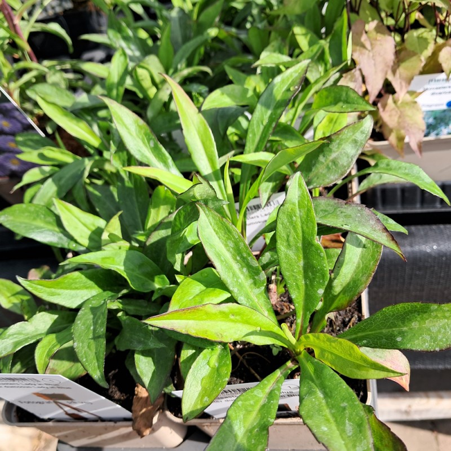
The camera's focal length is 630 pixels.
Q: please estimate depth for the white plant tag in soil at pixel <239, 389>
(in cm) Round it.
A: 35 cm
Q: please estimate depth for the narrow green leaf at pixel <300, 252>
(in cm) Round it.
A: 33 cm
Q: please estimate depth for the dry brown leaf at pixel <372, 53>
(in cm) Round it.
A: 47 cm
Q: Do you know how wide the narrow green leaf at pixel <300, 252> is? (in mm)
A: 24 mm
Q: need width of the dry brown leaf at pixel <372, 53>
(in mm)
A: 31 mm
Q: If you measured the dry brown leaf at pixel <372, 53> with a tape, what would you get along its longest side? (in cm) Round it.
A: 6 cm
